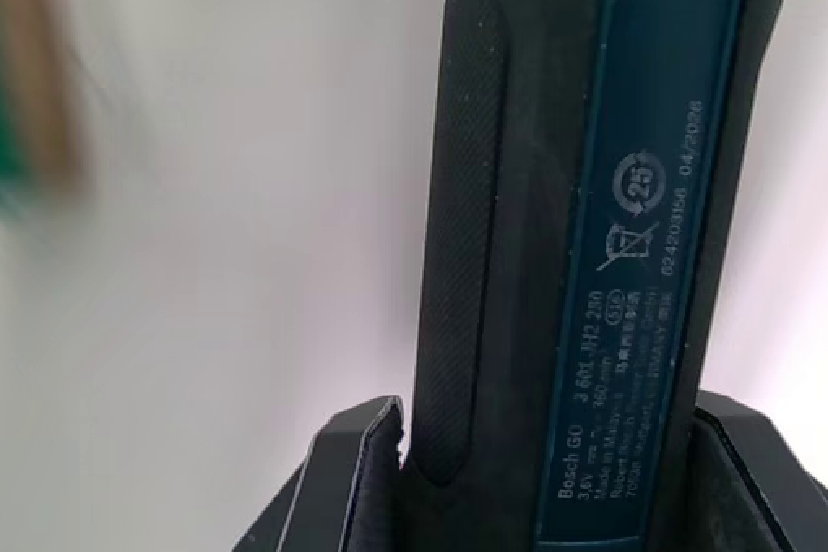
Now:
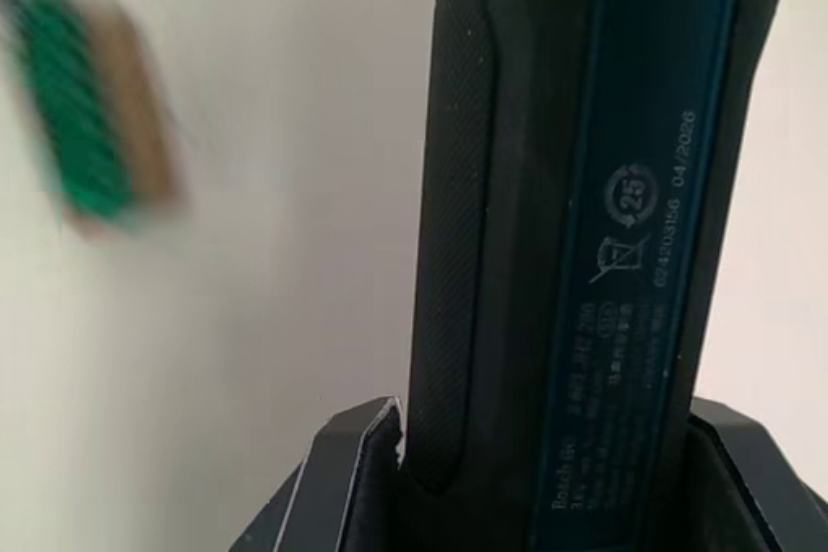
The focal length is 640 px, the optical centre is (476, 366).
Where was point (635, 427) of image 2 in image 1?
on the gripper
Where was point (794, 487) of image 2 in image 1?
on the gripper
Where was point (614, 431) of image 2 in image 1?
on the gripper
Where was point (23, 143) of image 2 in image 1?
out of view
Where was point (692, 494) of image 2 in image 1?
on the gripper
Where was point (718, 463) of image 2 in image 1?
on the gripper
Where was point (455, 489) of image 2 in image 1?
on the gripper
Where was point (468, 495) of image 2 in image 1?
on the gripper
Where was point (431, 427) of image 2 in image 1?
on the gripper
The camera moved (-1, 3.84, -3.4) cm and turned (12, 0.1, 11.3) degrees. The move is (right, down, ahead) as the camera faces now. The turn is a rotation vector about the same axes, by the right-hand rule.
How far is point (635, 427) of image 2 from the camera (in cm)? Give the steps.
Match in image 1: it moves with the camera, so can't triangulate
Depth by eye: about 6.8 cm
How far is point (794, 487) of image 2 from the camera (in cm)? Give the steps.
Match in image 1: it moves with the camera, so can't triangulate
Depth by eye: about 6.8 cm
